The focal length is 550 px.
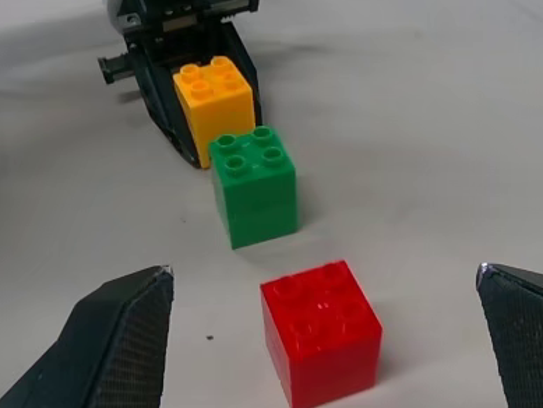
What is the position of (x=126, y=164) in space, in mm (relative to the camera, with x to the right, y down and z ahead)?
(-74, -20, 282)

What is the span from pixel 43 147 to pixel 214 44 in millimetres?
107

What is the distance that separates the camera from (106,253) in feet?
0.787

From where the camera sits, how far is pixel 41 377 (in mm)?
65

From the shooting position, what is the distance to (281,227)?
0.239 meters

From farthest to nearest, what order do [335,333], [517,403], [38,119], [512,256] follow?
[38,119] → [512,256] → [335,333] → [517,403]

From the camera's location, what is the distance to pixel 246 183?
0.216m

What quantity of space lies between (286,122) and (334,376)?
16.4cm

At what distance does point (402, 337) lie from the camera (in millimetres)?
203

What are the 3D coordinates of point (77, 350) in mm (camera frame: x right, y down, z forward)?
(-24, 18, 69)

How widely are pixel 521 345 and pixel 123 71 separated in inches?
10.54

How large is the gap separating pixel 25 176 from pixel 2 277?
0.210ft

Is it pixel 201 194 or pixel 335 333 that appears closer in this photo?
pixel 335 333

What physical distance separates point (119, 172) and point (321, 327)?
15.4cm

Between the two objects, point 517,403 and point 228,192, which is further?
point 228,192

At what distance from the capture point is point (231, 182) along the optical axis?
21.6 centimetres

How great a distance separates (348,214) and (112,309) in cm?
18.6

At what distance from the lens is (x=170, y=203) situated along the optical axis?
10.30 inches

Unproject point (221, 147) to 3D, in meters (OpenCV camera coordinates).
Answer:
(-0.020, -0.023, 0.227)

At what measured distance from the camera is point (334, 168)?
0.905 feet

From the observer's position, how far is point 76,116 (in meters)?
0.314

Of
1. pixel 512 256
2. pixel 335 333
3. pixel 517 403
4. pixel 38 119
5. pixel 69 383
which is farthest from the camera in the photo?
pixel 38 119

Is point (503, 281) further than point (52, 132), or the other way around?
point (52, 132)
